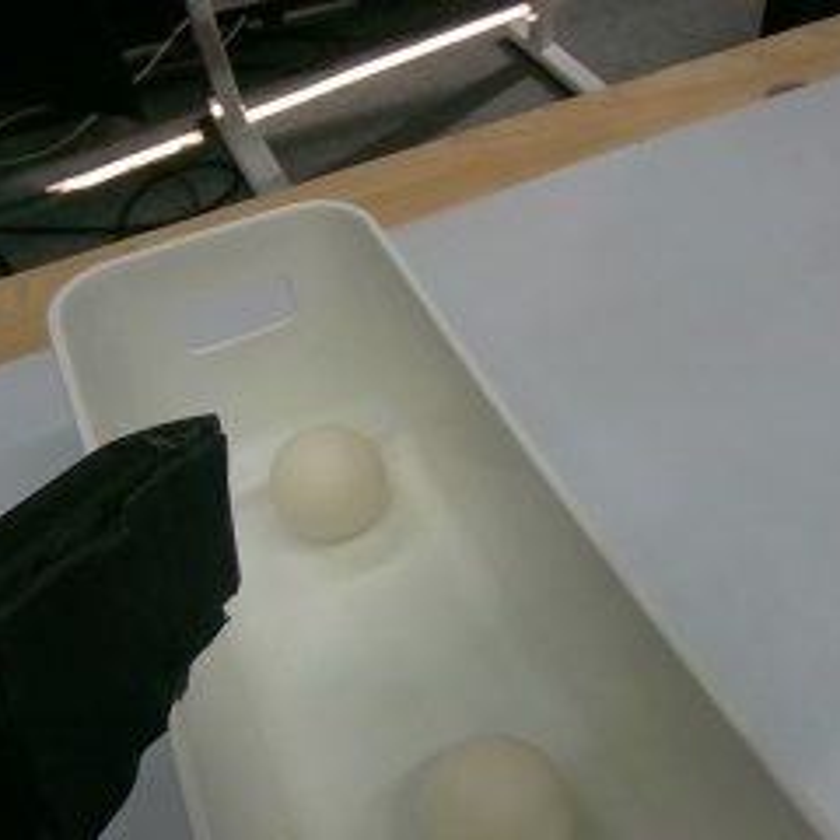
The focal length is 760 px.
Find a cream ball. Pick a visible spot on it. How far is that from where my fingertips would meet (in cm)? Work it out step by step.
Where the fingertips would meet: at (600, 471), depth ≈ 11.4 cm
Cream ball: at (327, 481), depth ≈ 25.2 cm
Forward = object depth − fingertip depth = 25.2 − 11.4 = 13.8 cm
Right of the fingertips ≈ -7.9 cm
Down from the fingertips ≈ 1.2 cm
Distance = √(forward² + right² + down²) = √(13.8² + (-7.9)² + 1.2²) = 15.9 cm
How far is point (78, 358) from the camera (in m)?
0.22
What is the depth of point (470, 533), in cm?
27.4
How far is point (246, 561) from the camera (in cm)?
27.0
